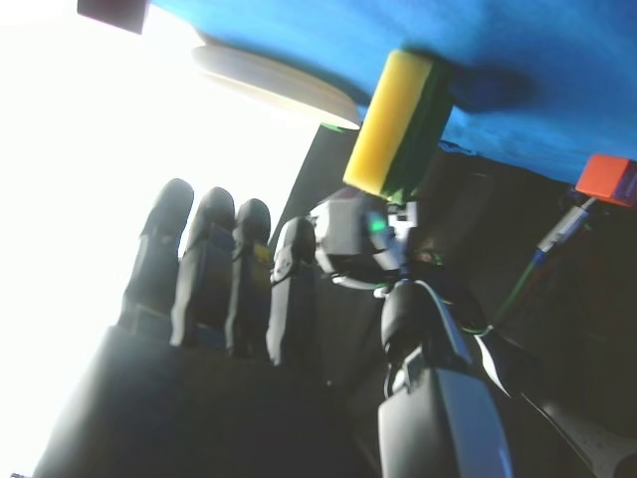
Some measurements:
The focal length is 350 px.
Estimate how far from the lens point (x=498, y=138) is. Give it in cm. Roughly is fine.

About 28 centimetres.

